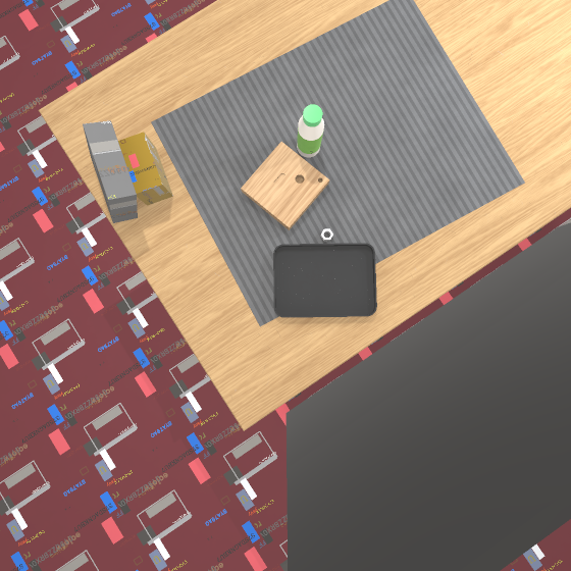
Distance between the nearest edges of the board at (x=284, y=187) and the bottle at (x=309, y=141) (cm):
1 cm
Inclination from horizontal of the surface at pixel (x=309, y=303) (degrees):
0°
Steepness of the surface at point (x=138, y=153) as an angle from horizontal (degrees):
0°
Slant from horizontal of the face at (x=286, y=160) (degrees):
0°
